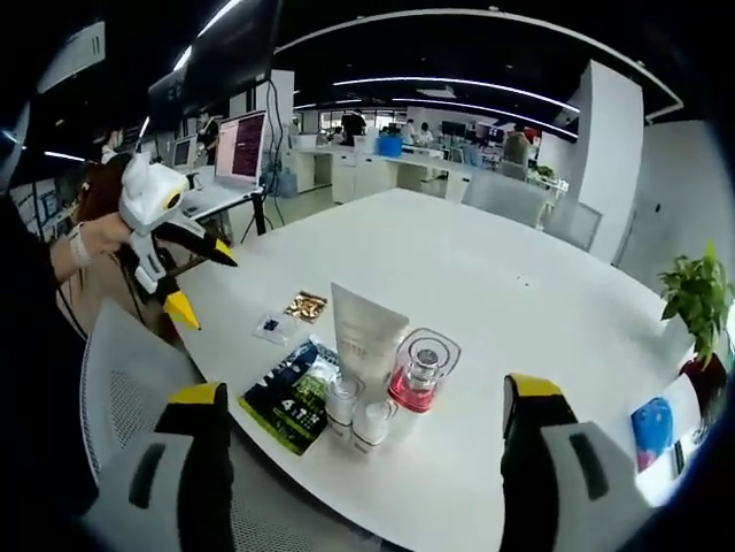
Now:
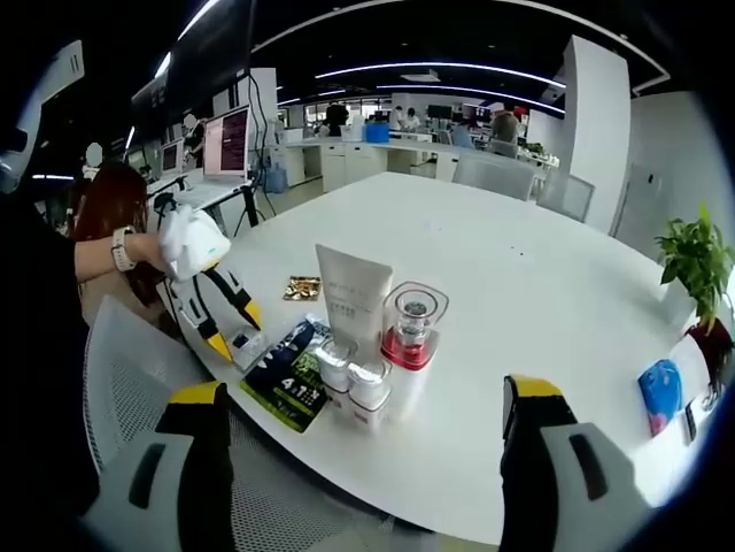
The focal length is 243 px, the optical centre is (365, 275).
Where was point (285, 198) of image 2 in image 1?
[293, 204]
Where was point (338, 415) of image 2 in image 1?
[337, 441]
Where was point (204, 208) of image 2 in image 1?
[213, 212]
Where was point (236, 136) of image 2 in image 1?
[250, 140]
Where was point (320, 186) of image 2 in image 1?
[330, 195]
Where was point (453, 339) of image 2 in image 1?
[454, 371]
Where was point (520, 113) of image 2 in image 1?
[532, 135]
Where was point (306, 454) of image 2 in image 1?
[303, 477]
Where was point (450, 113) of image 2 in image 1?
[464, 130]
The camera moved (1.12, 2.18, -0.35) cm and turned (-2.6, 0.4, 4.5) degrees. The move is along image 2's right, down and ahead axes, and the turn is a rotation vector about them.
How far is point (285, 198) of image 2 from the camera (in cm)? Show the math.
In image 1: (293, 204)
Lens distortion: small
With the camera's turn undone = (293, 204) rotated by (2.6, -0.4, -4.5) degrees = (284, 198)
Parallax in x = 284 - 285 = -1 px, too small to triangulate
Depth by eye ~ 322.4 cm
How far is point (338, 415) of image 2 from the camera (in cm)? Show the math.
In image 1: (337, 441)
Lens distortion: too large to triangulate
Depth by eye ~ 23.9 cm
